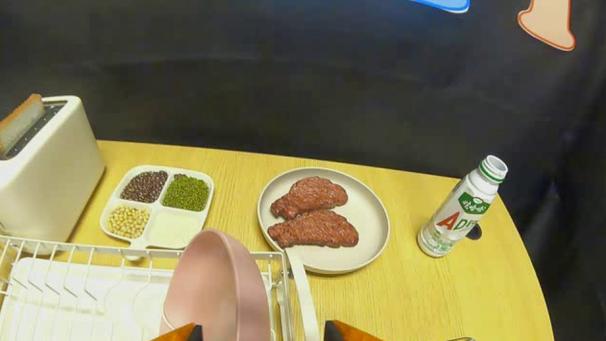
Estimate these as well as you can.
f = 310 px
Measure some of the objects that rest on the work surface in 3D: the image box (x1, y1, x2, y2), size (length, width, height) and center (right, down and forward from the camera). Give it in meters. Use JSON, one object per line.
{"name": "white plate", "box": [257, 167, 390, 274], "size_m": [0.203, 0.202, 0.028], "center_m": [0.034, 0.078, 0.488]}

